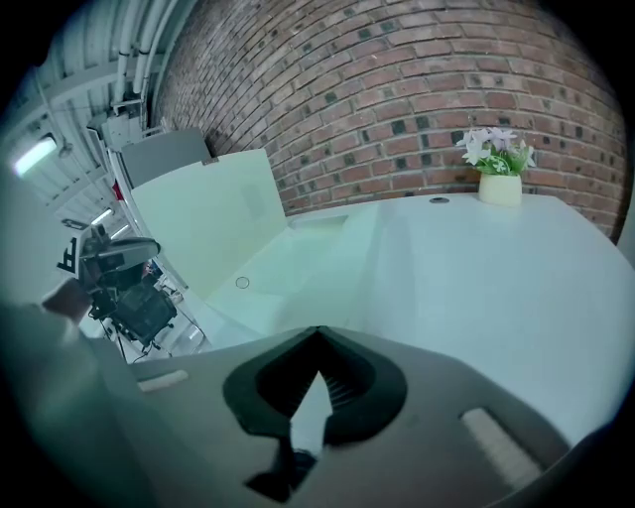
* **closer to viewer the point at (448, 243) vs the point at (388, 216):** The point at (448, 243).
* **camera depth of the point at (289, 200):** 30 inches.
* **est. distance the point at (448, 243) to the point at (432, 145):** 14 inches.
* **point-to-point distance the point at (431, 293)–the point at (428, 247):** 4 inches.
* **measured depth of the point at (428, 247):** 9 inches.
